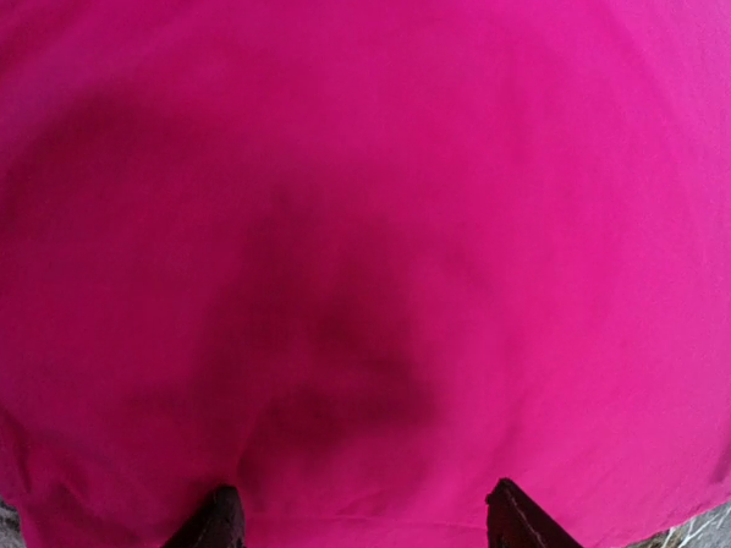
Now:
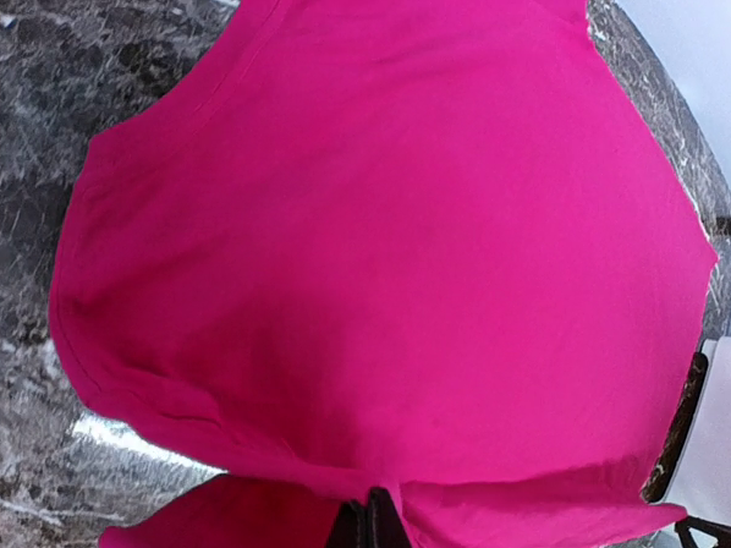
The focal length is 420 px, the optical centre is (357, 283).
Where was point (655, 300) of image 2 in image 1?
out of view
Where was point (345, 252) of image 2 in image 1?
[514, 202]
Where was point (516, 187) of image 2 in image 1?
[677, 102]
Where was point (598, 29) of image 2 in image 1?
out of view
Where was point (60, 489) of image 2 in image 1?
out of view
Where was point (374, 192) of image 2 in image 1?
[538, 100]
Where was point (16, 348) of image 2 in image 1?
out of view
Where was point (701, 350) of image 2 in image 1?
out of view
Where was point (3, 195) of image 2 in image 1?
out of view
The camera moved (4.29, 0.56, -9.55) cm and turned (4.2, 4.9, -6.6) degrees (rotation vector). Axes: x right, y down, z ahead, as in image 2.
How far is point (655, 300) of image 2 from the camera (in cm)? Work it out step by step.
Same point in image 1: out of view, so can't triangulate
Depth by eye ≈ 37.2 cm
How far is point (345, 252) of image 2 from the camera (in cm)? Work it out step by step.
Same point in image 1: (514, 202)
Lens distortion: too large to triangulate
Depth by eye ≈ 21.3 cm
